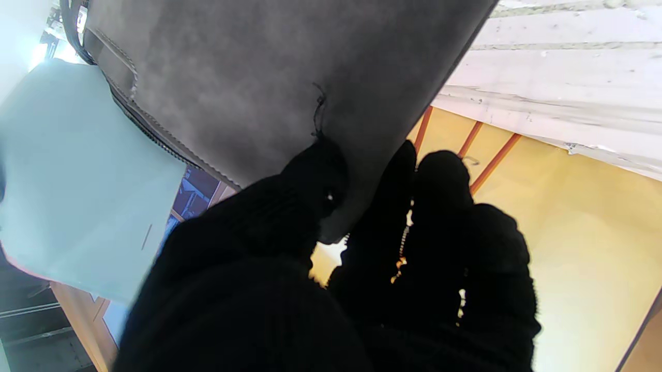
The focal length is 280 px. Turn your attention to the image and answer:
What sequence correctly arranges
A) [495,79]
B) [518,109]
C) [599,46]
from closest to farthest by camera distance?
1. [599,46]
2. [495,79]
3. [518,109]

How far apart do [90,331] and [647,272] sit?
1.302 metres

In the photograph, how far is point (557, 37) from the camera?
0.723ft

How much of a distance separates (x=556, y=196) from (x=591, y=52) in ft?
0.932

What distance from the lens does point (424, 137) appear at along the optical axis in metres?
0.528

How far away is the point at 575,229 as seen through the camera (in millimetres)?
413

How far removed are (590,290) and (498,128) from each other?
0.908ft

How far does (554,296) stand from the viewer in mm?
400

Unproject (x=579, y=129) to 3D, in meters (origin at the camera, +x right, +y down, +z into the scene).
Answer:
(0.320, -0.076, 0.356)

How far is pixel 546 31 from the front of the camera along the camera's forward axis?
0.219 metres

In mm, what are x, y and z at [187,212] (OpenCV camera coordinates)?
(-370, 62, 735)

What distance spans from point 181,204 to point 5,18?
29.98 inches

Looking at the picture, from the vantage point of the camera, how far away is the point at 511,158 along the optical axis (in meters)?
0.470

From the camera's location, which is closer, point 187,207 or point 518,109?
point 518,109

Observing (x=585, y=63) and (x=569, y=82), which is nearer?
(x=585, y=63)

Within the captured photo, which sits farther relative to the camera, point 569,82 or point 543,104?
point 543,104

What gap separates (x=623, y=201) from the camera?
15.81 inches

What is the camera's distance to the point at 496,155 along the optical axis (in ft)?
1.572

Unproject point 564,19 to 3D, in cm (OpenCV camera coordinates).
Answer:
(16.9, -12.1, 19.9)

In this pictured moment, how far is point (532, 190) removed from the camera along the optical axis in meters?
0.446

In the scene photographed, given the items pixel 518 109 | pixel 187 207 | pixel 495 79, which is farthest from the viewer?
pixel 187 207

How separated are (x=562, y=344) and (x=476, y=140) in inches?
12.93

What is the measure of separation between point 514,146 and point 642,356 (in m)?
0.327
